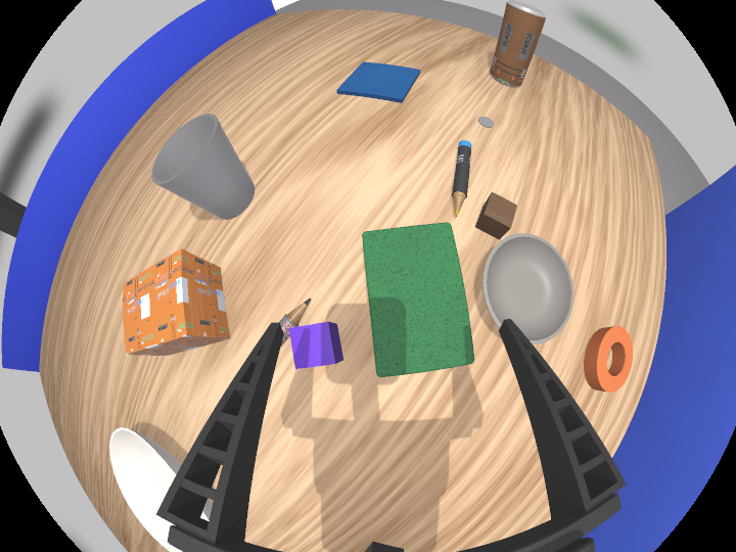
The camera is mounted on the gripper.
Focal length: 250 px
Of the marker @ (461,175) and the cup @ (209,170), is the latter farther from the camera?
no
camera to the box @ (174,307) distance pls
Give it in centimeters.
about 14.4 cm
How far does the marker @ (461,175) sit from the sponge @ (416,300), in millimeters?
about 125 mm
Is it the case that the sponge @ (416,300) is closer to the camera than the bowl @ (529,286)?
yes
